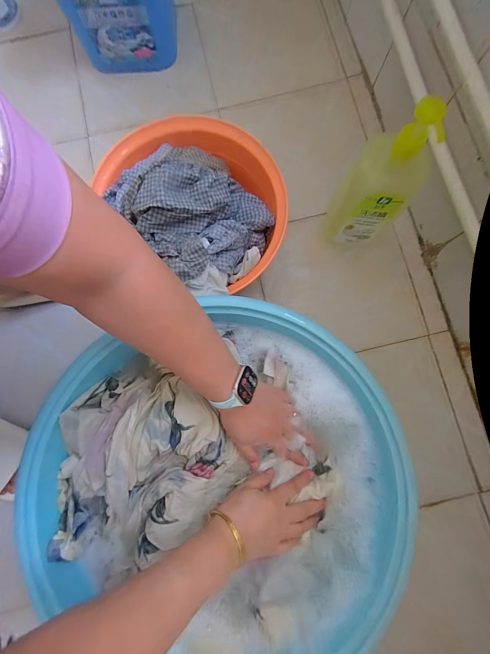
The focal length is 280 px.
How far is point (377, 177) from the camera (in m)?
0.43
